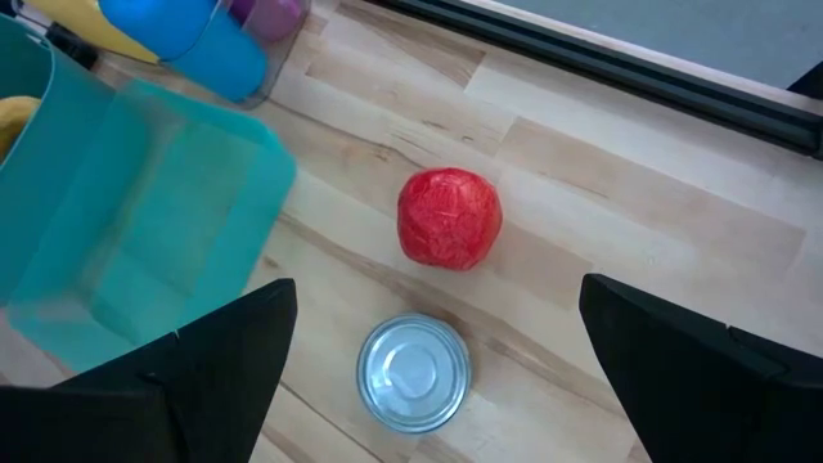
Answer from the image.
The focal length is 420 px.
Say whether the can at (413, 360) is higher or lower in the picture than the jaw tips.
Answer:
lower
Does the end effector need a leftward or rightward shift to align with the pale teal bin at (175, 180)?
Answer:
left
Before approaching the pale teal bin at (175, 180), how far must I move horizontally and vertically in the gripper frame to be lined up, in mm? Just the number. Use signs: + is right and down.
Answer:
[-260, 52]
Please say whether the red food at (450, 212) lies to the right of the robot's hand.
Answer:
yes
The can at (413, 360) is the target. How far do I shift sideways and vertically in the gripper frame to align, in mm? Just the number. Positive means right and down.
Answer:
[-7, 143]
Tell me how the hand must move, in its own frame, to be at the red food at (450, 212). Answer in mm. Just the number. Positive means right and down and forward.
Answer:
[18, 32, 171]
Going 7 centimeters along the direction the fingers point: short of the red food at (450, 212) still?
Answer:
yes
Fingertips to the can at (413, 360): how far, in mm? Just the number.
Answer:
213
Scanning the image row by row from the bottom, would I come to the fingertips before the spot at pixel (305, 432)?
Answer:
no
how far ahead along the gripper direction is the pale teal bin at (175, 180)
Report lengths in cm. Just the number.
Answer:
33.8
